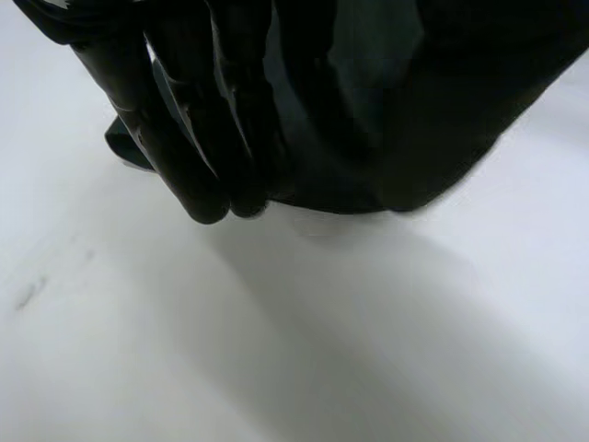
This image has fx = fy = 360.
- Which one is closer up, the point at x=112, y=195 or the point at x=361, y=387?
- the point at x=361, y=387
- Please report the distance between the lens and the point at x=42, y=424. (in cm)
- 20.1 centimetres
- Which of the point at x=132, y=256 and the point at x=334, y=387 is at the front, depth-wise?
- the point at x=334, y=387
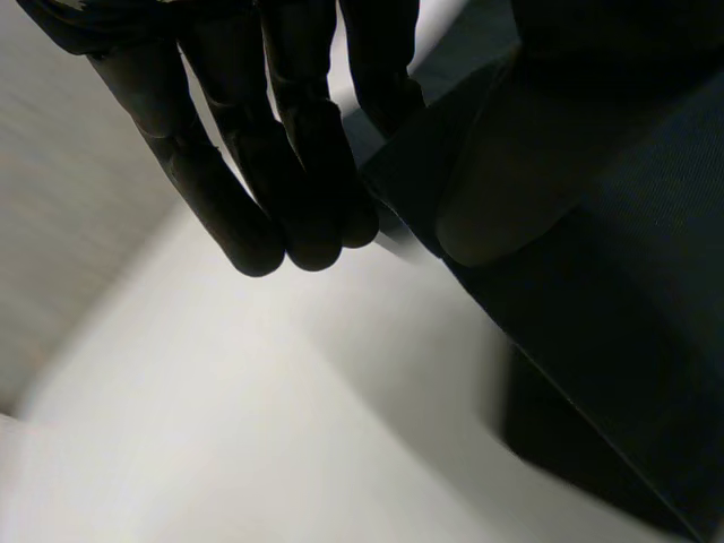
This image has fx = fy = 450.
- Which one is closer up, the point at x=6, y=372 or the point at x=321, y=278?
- the point at x=321, y=278
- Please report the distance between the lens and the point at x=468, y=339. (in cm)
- 31.0 centimetres
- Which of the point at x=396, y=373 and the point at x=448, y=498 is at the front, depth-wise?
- the point at x=448, y=498
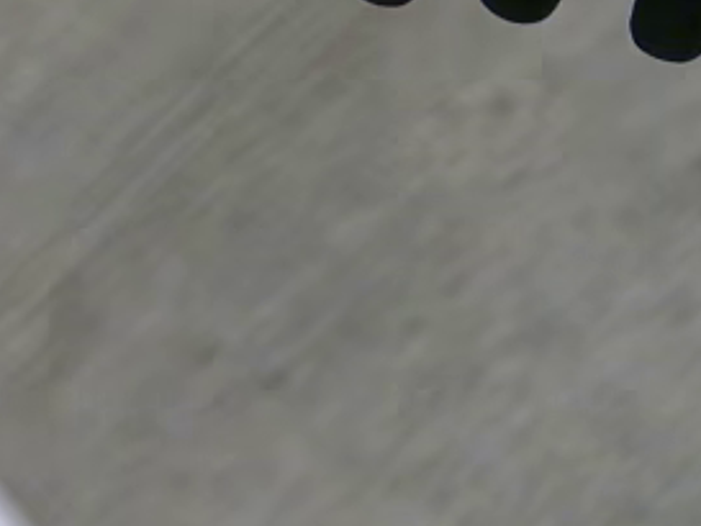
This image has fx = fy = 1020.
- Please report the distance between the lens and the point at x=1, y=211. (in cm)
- 57.3 centimetres
